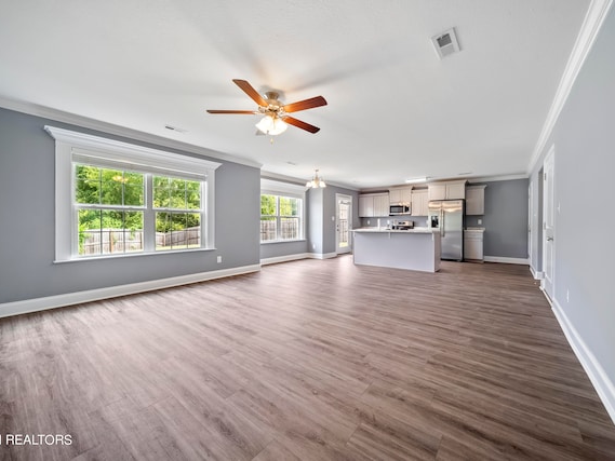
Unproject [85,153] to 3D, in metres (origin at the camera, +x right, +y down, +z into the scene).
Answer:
(-3.14, -1.09, 3.85)

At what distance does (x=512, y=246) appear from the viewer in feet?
23.3

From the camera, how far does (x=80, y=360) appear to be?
2.25 meters

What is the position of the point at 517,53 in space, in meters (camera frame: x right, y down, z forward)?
(1.75, -1.47, 2.04)

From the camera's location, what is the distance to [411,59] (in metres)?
2.16

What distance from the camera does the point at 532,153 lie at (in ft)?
16.1

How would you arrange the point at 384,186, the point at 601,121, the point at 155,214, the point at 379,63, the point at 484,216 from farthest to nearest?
the point at 384,186, the point at 484,216, the point at 155,214, the point at 379,63, the point at 601,121

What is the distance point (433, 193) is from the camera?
7920 millimetres

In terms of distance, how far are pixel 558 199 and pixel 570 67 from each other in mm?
1414

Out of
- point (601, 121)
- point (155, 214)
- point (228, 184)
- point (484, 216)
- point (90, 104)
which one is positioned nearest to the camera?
point (601, 121)

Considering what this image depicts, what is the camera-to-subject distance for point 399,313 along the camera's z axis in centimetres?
316

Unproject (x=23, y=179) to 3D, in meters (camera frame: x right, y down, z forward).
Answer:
(-3.49, -0.63, 3.38)

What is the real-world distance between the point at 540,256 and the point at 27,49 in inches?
292

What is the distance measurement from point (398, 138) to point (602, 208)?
294cm

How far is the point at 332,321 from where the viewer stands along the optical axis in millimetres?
2955

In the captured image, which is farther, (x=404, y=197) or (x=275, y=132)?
(x=404, y=197)

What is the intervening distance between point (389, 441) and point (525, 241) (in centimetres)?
804

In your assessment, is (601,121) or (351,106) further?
(351,106)

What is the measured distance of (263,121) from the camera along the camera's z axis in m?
2.63

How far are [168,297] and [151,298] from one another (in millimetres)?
215

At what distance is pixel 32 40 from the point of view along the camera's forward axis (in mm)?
2155

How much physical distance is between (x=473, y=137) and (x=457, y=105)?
4.74ft
